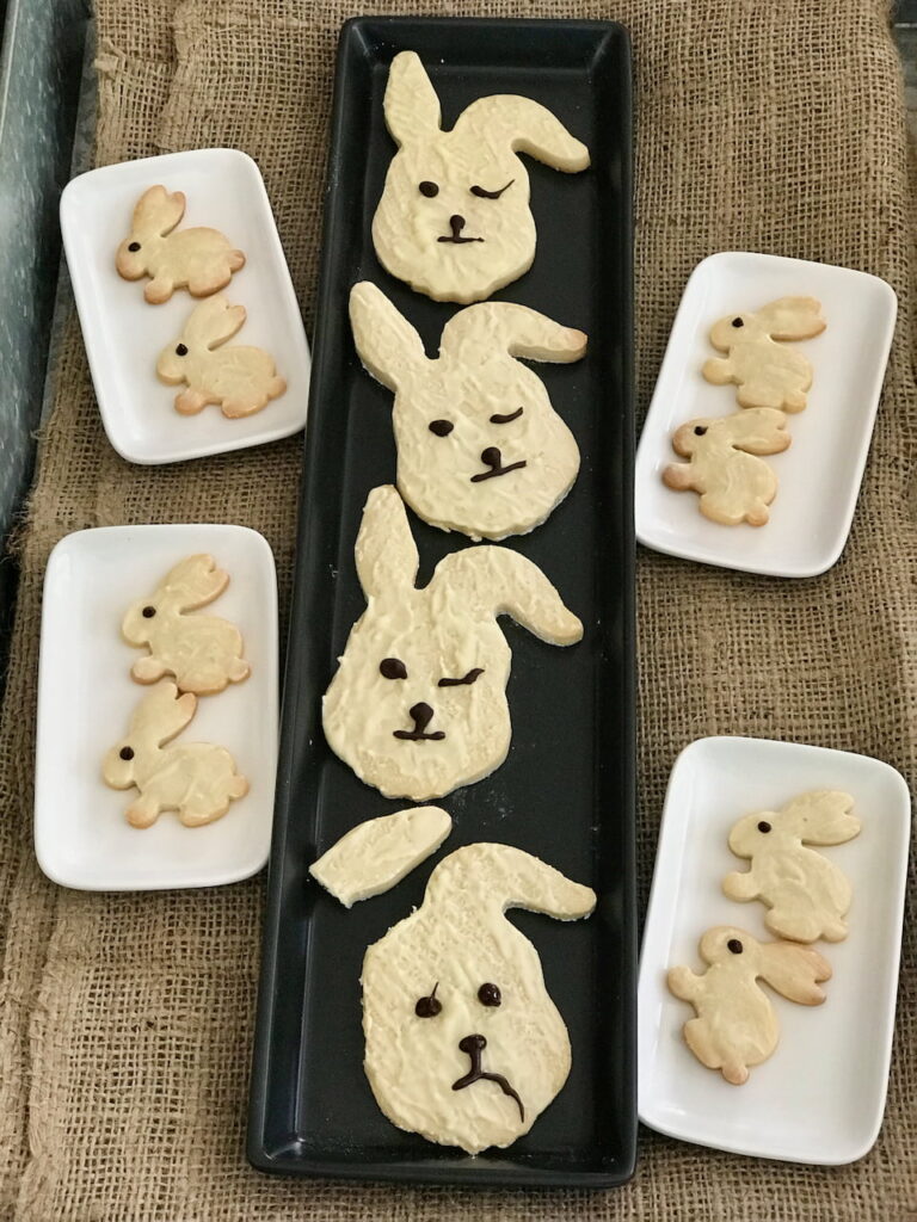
* **depth of pixel 615,20:** 760 mm
* **depth of the black rectangular serving tray:** 659 mm
* **depth of the white ceramic dish located at 112,697:** 675 mm
